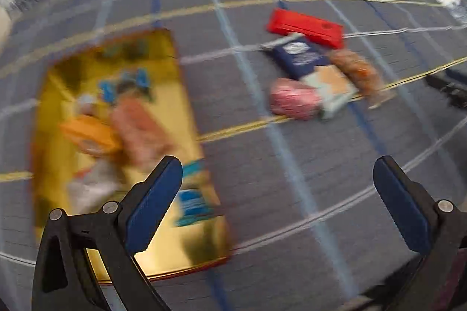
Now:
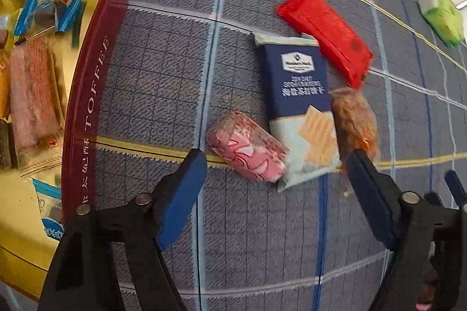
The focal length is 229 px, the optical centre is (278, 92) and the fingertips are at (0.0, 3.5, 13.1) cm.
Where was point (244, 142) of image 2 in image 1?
[291, 89]
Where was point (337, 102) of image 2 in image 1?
[333, 58]
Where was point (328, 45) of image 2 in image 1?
[308, 33]
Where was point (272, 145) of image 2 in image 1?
[307, 87]
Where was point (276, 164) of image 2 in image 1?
[314, 95]
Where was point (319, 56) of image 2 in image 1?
[307, 40]
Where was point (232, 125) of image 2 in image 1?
[279, 85]
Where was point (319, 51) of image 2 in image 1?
[305, 38]
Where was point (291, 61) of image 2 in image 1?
[291, 48]
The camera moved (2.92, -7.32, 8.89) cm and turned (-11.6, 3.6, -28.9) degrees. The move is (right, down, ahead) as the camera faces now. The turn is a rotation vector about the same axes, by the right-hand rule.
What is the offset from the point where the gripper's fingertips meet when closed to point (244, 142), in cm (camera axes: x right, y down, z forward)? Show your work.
Same point in image 1: (291, 89)
Lens distortion: small
With the camera's turn undone = (291, 89) rotated by (11.6, -3.6, 28.9) degrees = (289, 47)
Parallax in y = 47 - 142 = -95 px
Pixels from centre = 47 - 92 = -45 px
Depth = (focal length · move down - pixels from centre · move ahead) / parallax = (229 · (-7.32) - (-45) · 8.89) / (-95) = (-1676.28 - (-400.05)) / (-95) = -1276.23 / (-95) = 13.4 cm
Right of the camera = (x - centre x) · depth / focal length = (244 - 278) · 13.4 / 229 = -2.0 cm
Down from the camera = (y - centre y) · depth / focal length = (142 - 92) · 13.4 / 229 = 2.9 cm
Offset = (right, down, depth) - fingertips = (-2.0, 2.9, 13.4) - (0.0, 3.5, 13.1) = (-2.0, -0.6, 0.3) cm
Between the fingers? maybe
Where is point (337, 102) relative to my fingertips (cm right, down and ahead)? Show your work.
Same point in image 1: (333, 58)
Lens distortion: small
With the camera's turn undone = (333, 58) rotated by (11.6, -3.6, 28.9) degrees = (342, 40)
Parallax in y = 40 - 102 = -62 px
Pixels from centre = 40 - 92 = -52 px
Depth = (focal length · move down - pixels from centre · move ahead) / parallax = (229 · (-7.32) - (-52) · 8.89) / (-62) = (-1676.28 - (-462.28)) / (-62) = -1214 / (-62) = 19.6 cm
Right of the camera = (x - centre x) · depth / focal length = (337 - 278) · 19.6 / 229 = 5.0 cm
Down from the camera = (y - centre y) · depth / focal length = (102 - 92) · 19.6 / 229 = 0.9 cm
Offset = (right, down, depth) - fingertips = (5.0, 0.9, 19.6) - (0.0, 3.5, 13.1) = (5.0, -2.6, 6.5) cm
Between the fingers? no
